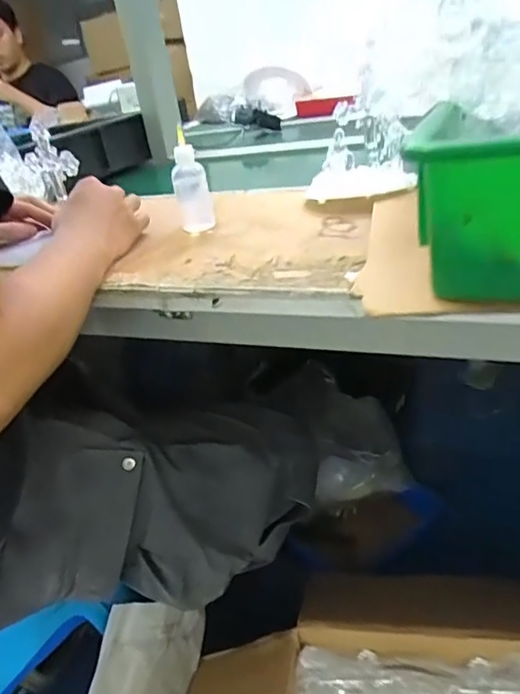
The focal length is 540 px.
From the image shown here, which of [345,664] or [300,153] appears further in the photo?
[300,153]

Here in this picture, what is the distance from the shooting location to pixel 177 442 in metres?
0.557

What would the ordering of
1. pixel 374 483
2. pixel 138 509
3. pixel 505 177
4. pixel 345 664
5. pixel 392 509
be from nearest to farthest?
1. pixel 505 177
2. pixel 138 509
3. pixel 345 664
4. pixel 374 483
5. pixel 392 509

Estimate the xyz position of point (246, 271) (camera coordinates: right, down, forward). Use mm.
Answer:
(-12, -65, 472)

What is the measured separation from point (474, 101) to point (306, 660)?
638 mm

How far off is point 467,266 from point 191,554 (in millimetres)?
373

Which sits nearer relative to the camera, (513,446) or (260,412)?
(260,412)

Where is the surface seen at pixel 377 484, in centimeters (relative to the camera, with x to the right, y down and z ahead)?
(22.4, 26.4, 103.7)

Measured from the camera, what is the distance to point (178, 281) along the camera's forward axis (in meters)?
0.472

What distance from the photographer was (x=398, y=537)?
3.679ft

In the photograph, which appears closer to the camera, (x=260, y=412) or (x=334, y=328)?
(x=334, y=328)

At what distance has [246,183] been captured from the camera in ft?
3.880

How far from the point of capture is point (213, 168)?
46.61 inches

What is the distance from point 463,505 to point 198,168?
1.106m

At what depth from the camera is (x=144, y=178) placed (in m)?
1.141

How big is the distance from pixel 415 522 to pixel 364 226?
2.635 feet

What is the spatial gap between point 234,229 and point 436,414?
0.907m

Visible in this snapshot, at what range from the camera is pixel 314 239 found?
513 mm

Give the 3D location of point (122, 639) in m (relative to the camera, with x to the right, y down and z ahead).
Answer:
(-0.154, 0.328, 0.607)

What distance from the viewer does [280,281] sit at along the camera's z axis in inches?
17.11

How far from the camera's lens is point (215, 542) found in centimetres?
54.8

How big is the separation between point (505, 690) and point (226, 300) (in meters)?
0.553

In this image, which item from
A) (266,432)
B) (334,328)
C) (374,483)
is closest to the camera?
(334,328)
